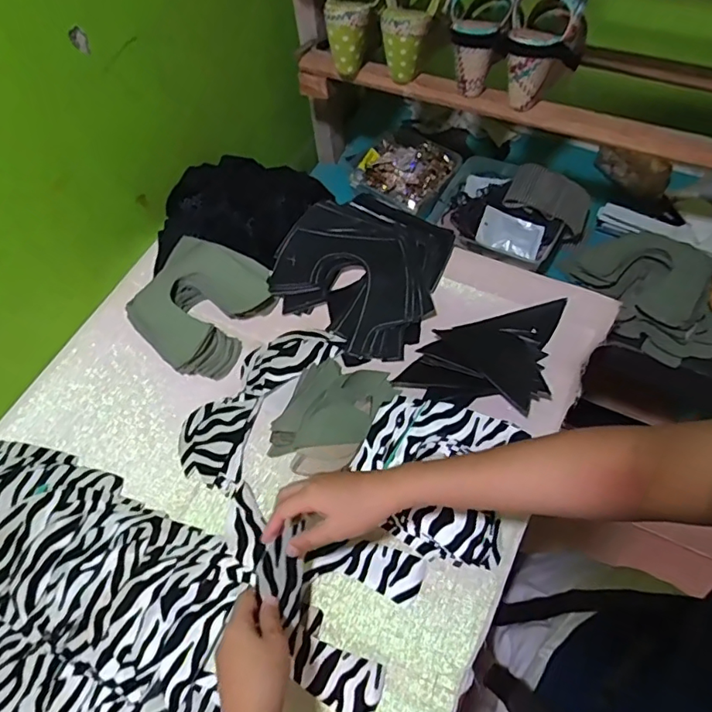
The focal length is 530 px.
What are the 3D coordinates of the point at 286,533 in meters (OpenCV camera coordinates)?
(-0.065, 0.165, 0.493)

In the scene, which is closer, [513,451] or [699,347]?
[513,451]

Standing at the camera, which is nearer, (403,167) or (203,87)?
(203,87)

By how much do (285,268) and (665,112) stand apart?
61.9 centimetres

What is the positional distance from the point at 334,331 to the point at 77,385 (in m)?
0.333

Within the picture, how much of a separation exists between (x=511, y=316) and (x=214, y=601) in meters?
0.466

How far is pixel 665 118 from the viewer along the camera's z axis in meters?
0.804

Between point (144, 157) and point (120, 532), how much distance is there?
1.557 feet

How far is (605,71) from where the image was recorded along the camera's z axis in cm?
77.8

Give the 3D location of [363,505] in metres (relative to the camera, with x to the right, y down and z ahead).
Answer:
(0.006, 0.130, 0.459)

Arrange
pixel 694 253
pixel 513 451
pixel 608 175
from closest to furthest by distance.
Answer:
1. pixel 513 451
2. pixel 694 253
3. pixel 608 175

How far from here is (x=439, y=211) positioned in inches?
35.54

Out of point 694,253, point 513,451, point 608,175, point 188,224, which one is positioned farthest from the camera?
point 608,175

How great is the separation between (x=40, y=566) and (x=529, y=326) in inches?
23.88

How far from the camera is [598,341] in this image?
65.3 centimetres

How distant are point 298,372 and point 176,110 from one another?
0.404m

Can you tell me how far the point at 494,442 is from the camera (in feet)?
1.917

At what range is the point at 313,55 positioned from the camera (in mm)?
813

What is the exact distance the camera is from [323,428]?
58.9 cm

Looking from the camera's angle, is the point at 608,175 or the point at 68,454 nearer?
the point at 68,454

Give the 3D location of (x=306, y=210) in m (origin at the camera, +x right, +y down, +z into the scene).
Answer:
(-0.070, -0.205, 0.742)

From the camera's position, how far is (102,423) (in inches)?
25.26

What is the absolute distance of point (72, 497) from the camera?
58.6 centimetres
